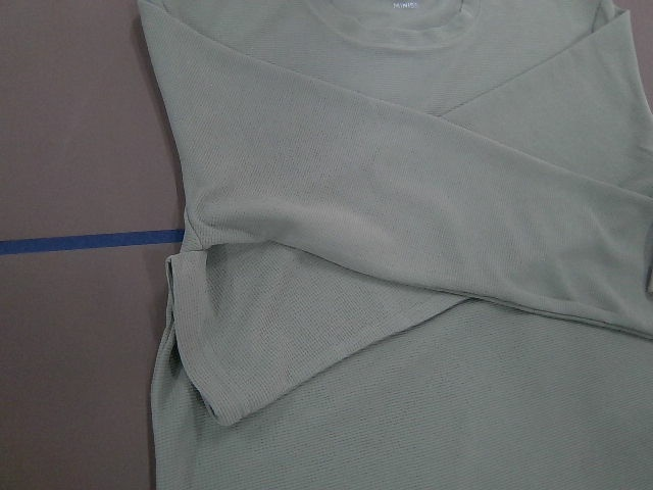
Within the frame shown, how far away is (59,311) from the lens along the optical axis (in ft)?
1.031

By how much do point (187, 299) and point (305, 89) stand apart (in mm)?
209

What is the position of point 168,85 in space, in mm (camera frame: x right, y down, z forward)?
(-128, -132, 384)

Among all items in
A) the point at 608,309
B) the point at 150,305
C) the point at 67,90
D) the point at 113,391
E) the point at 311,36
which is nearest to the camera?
the point at 113,391

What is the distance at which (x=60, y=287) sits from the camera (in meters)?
0.319

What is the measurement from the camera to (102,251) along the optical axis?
1.090 ft

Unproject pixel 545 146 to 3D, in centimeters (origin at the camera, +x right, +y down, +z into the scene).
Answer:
(20.3, -9.4, 44.1)

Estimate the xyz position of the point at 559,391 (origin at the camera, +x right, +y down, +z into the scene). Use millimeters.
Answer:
(180, 111, 367)

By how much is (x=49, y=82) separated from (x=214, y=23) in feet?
0.469

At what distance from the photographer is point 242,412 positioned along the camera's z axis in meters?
0.302

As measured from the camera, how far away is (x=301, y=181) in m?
0.380

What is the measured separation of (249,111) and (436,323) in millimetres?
227

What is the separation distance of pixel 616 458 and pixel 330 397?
0.227 meters

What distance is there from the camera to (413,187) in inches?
15.57

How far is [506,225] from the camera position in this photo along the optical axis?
40.2 cm

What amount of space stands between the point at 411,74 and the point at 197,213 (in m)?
0.238

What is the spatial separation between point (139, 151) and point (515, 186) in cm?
31.5

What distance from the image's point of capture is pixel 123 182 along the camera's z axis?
352mm

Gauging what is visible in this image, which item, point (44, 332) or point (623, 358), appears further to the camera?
point (623, 358)

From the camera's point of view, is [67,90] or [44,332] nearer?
[44,332]

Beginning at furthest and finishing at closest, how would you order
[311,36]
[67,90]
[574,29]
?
[574,29], [311,36], [67,90]

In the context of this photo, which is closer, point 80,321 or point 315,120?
point 80,321

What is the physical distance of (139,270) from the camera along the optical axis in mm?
334
